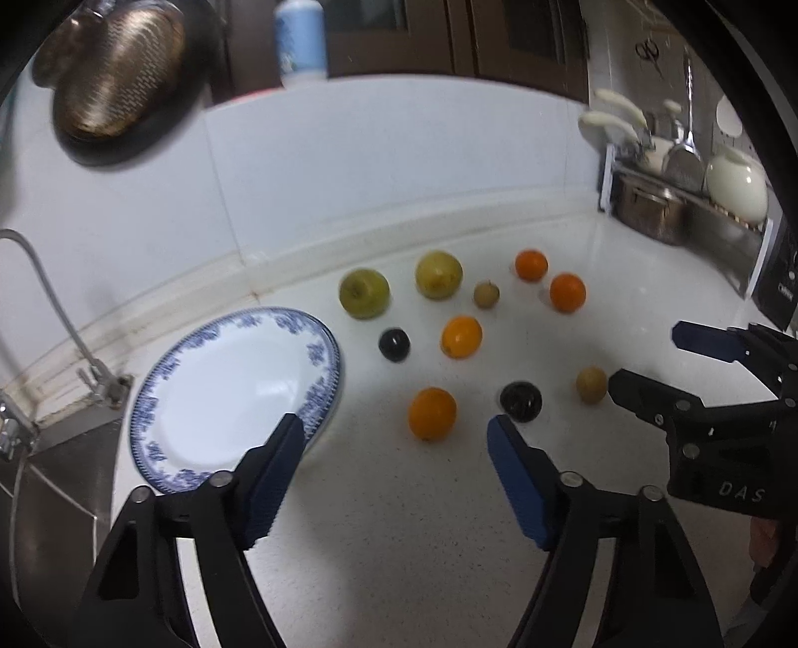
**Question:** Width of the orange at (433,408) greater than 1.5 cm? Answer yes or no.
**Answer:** Yes

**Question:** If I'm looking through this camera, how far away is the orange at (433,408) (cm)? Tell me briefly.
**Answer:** Roughly 18.3 cm from the viewpoint.

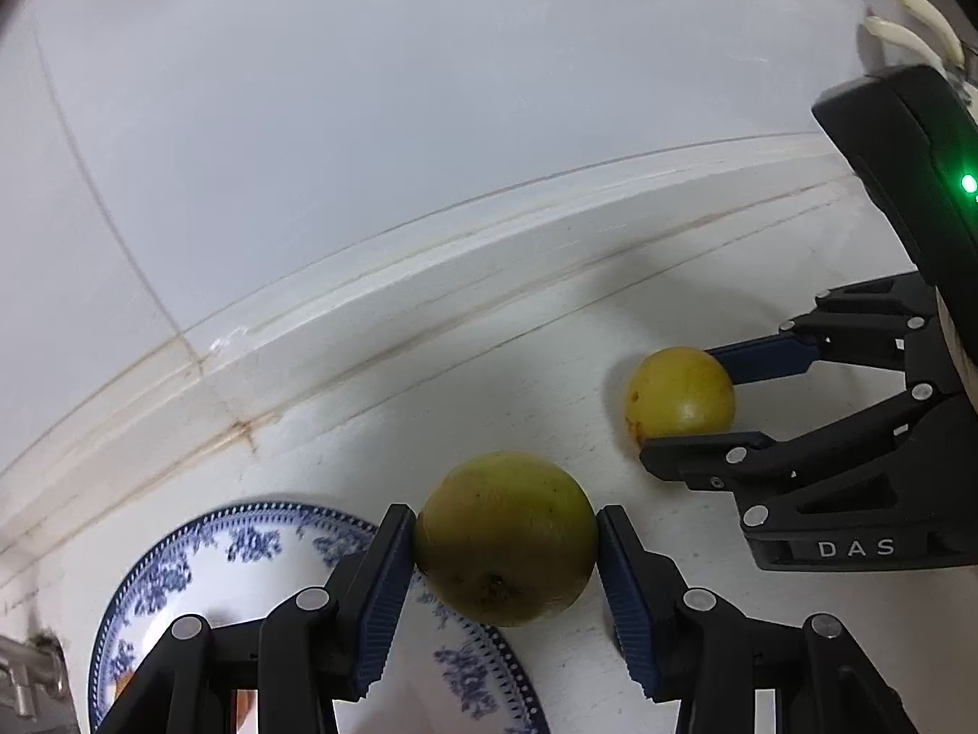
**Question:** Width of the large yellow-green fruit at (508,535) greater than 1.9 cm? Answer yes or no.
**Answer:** Yes

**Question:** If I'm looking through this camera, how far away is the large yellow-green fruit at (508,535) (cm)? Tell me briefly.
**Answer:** Roughly 9.6 cm from the viewpoint.

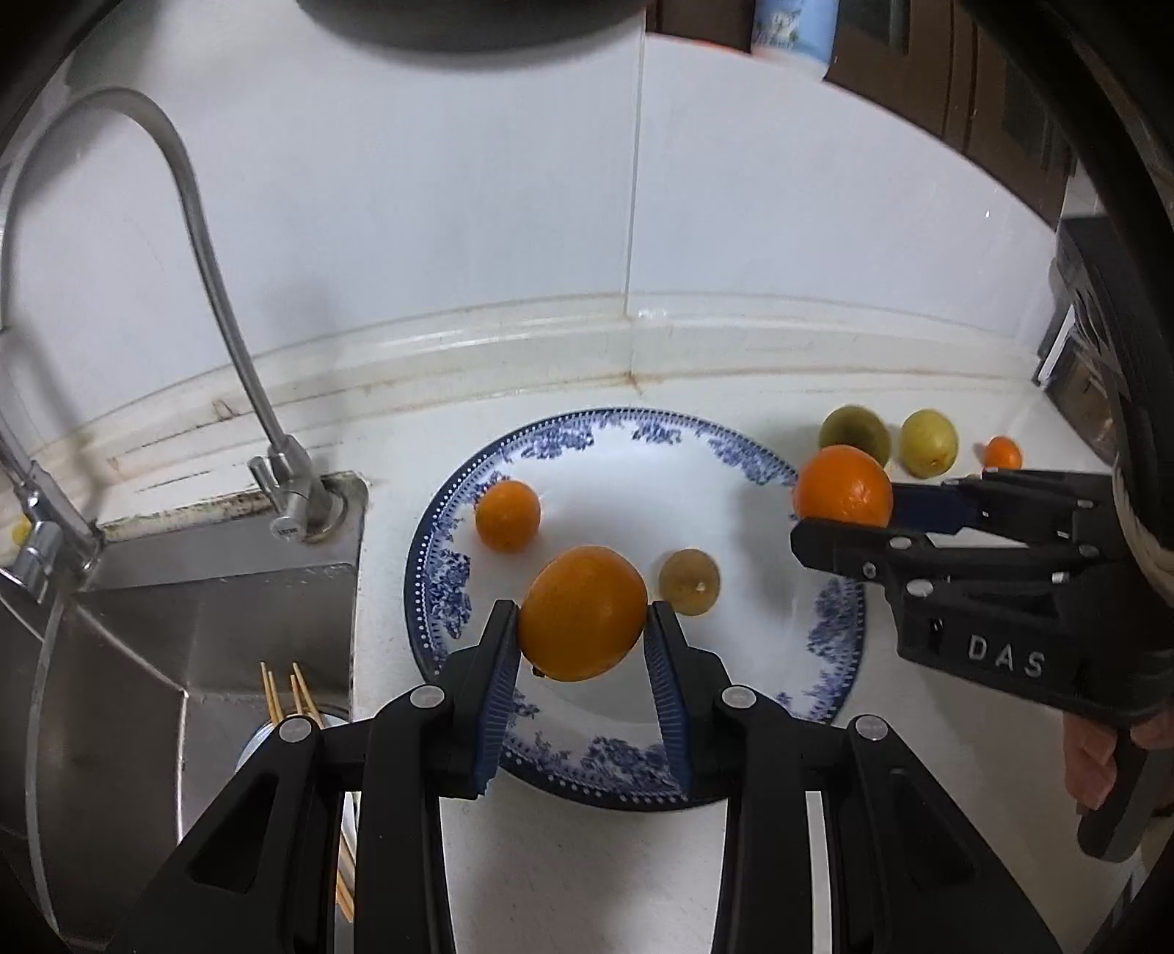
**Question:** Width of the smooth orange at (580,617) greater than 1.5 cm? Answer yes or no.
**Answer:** Yes

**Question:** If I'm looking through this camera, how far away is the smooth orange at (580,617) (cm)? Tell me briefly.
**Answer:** Roughly 10.8 cm from the viewpoint.

